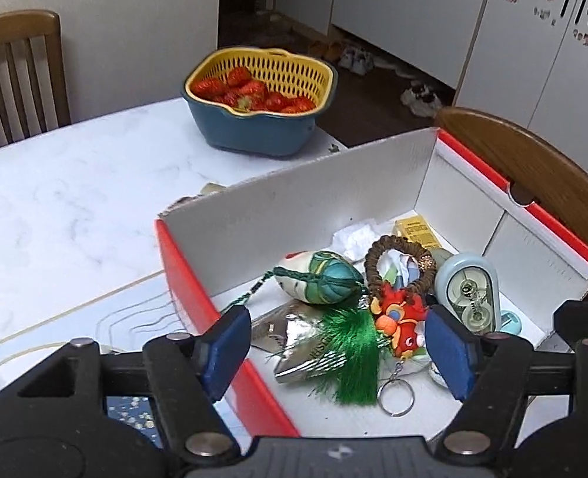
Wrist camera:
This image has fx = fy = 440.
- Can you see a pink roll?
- Nope
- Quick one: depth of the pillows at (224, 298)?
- The camera can't see the pillows from here.
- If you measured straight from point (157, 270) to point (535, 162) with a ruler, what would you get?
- They're about 53.9 cm apart.
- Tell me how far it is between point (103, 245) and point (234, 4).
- My estimate is 300.7 cm.
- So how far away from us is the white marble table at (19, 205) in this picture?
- 43.5 cm.
